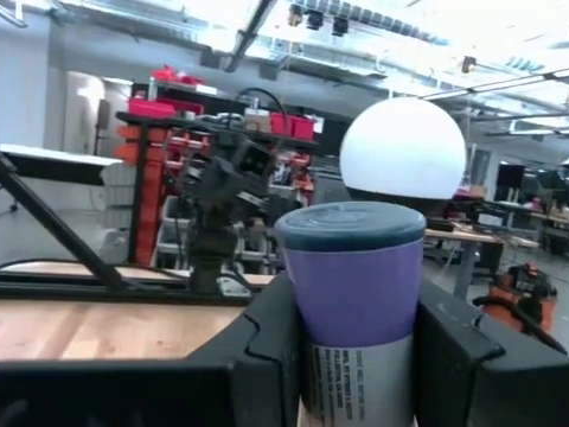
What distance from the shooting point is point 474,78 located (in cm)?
468.7

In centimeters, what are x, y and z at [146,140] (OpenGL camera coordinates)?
(-87.9, 46.7, -250.9)

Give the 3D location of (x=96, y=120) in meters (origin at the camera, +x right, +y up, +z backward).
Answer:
(-2.251, 1.121, -4.744)

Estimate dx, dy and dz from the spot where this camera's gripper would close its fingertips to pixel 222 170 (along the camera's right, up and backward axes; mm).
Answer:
(-98, 75, -393)

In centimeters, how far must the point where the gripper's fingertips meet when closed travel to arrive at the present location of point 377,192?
47.1

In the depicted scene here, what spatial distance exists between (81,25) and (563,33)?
541.3cm

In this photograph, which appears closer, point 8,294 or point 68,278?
point 8,294

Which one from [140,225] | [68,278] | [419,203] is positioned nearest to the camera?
[419,203]

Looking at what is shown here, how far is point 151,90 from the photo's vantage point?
3.497 m

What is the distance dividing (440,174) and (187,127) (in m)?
2.071

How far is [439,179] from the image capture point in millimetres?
545

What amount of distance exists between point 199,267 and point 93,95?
478.0cm

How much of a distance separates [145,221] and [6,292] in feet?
6.622

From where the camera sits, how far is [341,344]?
74 millimetres

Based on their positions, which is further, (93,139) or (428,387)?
(93,139)

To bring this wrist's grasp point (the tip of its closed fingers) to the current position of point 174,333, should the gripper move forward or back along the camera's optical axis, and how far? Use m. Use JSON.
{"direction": "forward", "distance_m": 0.475}

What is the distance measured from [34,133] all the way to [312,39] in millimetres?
3436

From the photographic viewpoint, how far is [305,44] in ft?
15.384

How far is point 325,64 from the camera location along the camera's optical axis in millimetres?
4740

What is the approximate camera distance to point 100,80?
4.690 meters

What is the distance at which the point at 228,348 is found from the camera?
0.201 ft

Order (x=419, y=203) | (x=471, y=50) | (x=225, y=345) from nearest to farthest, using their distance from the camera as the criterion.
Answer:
(x=225, y=345), (x=419, y=203), (x=471, y=50)

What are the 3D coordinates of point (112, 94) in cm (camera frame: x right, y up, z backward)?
(-206.5, 143.4, -473.0)

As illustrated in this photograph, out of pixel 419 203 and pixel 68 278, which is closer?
pixel 419 203

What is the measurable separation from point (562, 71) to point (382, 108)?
15.616ft

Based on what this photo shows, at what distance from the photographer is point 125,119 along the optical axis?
2.585 m

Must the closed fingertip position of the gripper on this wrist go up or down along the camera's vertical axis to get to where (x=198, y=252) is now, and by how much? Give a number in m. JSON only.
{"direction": "down", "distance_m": 0.048}
